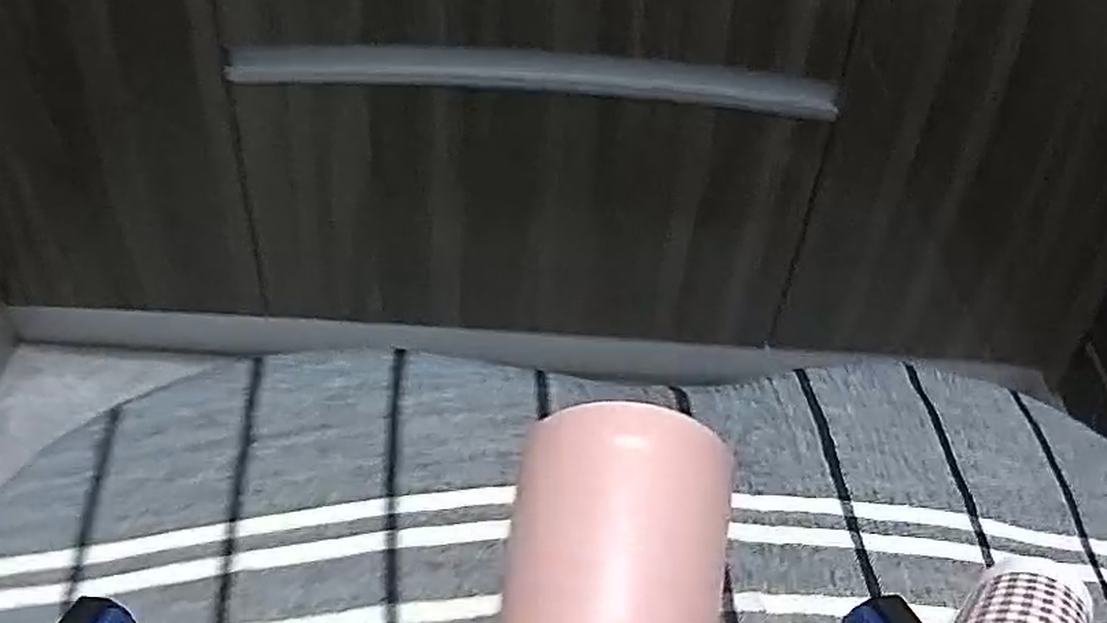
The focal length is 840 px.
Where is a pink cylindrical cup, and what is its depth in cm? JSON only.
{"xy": [616, 601], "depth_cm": 22.3}
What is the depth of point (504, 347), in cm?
98.6
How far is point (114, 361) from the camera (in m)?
1.05
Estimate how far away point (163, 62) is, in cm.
75.0
